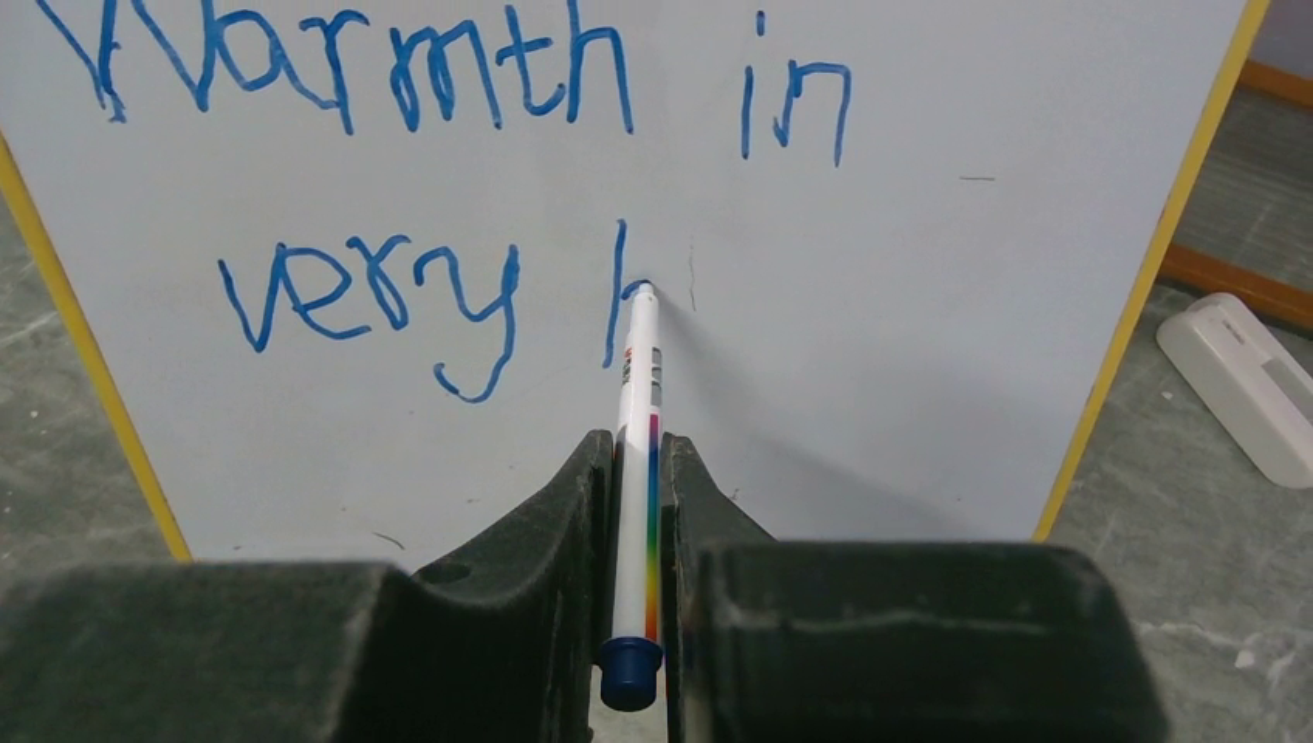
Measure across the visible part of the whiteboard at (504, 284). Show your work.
Actual span ≈ 33.3 cm
Opposite edges: (71, 284), (1131, 284)
Span in the image = 1131 - 71 = 1060 px
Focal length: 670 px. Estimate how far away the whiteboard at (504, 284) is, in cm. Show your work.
Depth = focal length * actual span / span in the image = 670 * 33.3 / 1060 = 21.0 cm
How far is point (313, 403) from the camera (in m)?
0.23
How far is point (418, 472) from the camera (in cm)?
24.2
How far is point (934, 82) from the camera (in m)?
0.19
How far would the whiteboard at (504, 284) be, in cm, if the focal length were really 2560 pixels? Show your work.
Depth = focal length * actual span / span in the image = 2560 * 33.3 / 1060 = 80.4 cm
